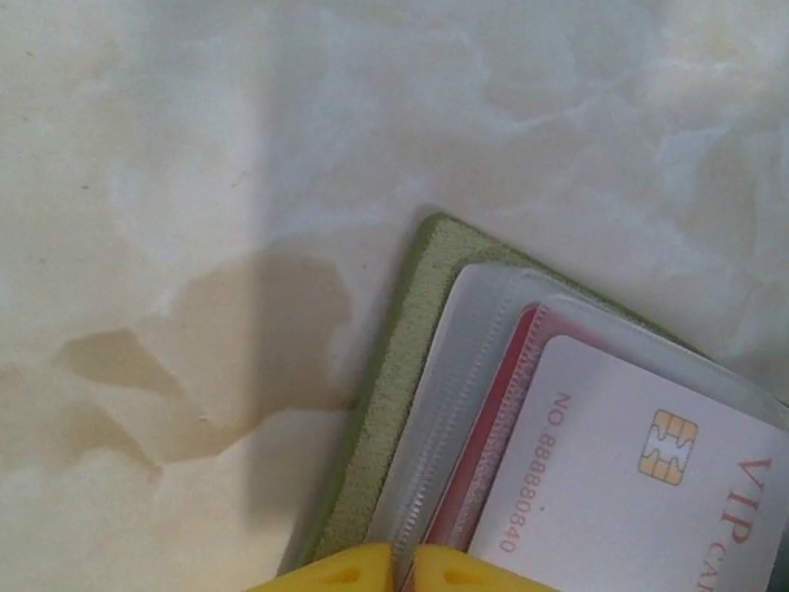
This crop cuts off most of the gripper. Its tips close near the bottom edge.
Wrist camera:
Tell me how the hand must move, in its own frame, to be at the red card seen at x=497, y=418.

1.5 centimetres to the right, 2.0 centimetres up, 1.4 centimetres forward

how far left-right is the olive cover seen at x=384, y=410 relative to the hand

0.3 centimetres to the left

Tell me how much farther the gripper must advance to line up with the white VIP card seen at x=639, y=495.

1.2 centimetres

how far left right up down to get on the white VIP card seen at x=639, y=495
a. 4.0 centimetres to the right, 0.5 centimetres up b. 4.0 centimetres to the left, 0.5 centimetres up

a

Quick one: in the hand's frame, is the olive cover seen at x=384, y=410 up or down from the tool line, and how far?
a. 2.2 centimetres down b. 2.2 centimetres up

b

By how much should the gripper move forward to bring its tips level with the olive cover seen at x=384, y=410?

1.3 centimetres

